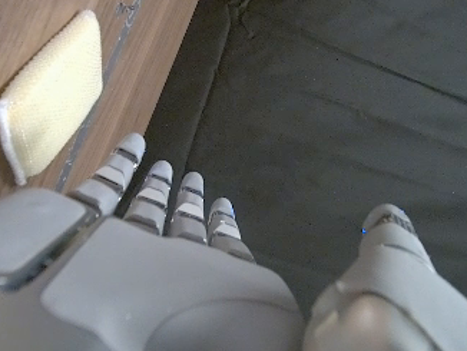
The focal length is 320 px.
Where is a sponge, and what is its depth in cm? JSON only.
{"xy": [43, 106], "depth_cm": 20.2}
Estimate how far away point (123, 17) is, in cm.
31.3
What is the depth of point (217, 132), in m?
0.584
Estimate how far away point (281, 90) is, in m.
0.593
